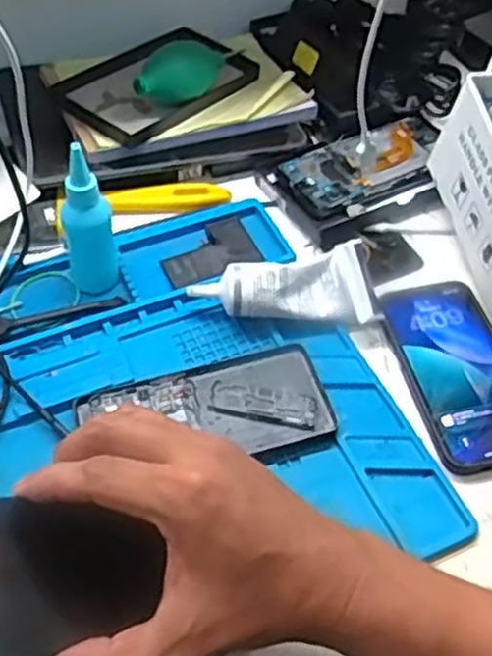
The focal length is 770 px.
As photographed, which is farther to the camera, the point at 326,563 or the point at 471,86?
the point at 471,86

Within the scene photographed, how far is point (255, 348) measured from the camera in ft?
1.81

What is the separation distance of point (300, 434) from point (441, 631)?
176 millimetres

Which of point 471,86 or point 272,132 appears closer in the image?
point 471,86

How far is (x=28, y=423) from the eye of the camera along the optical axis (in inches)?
19.89

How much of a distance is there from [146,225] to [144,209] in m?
0.02

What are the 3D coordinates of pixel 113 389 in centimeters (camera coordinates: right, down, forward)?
(-9.0, 4.1, 52.1)

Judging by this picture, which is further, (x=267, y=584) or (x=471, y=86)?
(x=471, y=86)

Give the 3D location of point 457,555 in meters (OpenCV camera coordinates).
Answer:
(0.126, 0.135, 0.462)

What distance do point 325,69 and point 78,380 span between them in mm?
377

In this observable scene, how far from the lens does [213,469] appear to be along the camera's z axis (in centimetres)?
35.1

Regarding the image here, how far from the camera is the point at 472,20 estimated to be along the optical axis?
2.759ft

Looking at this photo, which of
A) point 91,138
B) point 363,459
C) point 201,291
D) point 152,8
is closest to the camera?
point 363,459

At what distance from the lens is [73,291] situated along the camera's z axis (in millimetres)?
580

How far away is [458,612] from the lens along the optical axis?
0.36 meters

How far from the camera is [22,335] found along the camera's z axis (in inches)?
21.81

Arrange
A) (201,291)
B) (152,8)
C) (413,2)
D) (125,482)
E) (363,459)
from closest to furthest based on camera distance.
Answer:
(125,482)
(363,459)
(201,291)
(152,8)
(413,2)

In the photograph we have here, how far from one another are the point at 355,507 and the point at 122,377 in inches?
6.98

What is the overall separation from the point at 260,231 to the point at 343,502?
0.24 m

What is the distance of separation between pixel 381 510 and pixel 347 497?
0.073ft

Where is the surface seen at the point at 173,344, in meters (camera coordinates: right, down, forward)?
(-0.052, 0.011, 0.551)

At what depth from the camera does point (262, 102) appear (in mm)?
686

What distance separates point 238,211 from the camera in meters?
0.63
